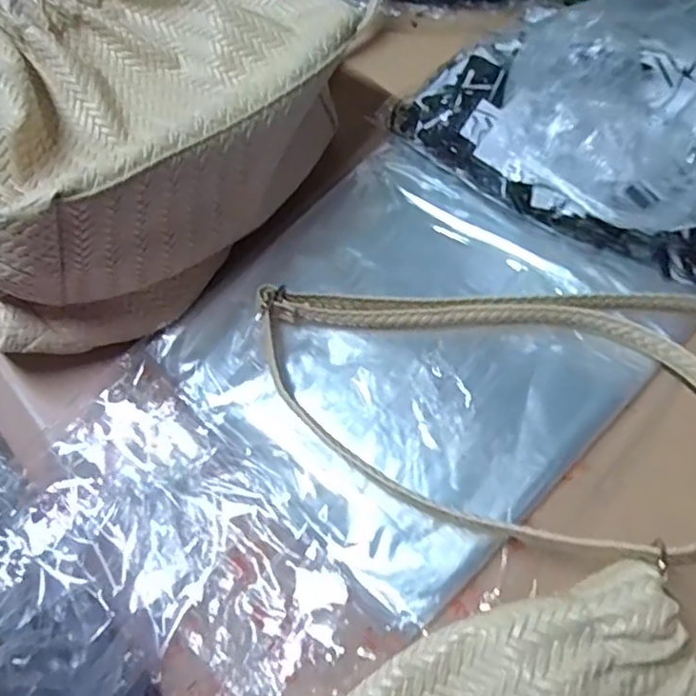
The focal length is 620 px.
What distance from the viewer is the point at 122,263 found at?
32.7 cm

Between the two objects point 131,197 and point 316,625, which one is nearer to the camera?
point 131,197

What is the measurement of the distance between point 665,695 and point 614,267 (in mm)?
245

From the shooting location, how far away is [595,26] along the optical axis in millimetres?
356

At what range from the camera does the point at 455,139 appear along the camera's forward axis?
0.433 meters

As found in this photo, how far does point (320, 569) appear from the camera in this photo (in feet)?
1.151

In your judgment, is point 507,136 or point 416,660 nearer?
point 416,660

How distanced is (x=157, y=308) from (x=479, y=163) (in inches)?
9.55

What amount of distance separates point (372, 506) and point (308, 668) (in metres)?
0.087

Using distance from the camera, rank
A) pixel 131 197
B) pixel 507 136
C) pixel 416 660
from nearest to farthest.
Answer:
pixel 131 197 < pixel 416 660 < pixel 507 136

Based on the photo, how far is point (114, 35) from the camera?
0.407 meters

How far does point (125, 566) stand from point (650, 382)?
1.060 ft

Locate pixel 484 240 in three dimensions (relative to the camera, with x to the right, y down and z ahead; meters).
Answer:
(0.095, -0.077, 0.438)

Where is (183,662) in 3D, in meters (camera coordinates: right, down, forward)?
(-0.086, 0.161, 0.338)

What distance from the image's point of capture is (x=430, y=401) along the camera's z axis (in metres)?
0.388

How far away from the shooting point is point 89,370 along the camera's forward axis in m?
0.392

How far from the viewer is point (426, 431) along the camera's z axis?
1.251ft

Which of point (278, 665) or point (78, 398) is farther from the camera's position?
point (78, 398)

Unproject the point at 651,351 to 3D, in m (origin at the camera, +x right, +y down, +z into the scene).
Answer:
(0.181, 0.000, 0.391)

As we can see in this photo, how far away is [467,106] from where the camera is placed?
1.438 feet

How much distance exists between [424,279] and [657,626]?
22.7 centimetres

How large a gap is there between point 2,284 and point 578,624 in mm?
323

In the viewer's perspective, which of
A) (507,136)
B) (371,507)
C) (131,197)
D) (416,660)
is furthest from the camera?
(507,136)
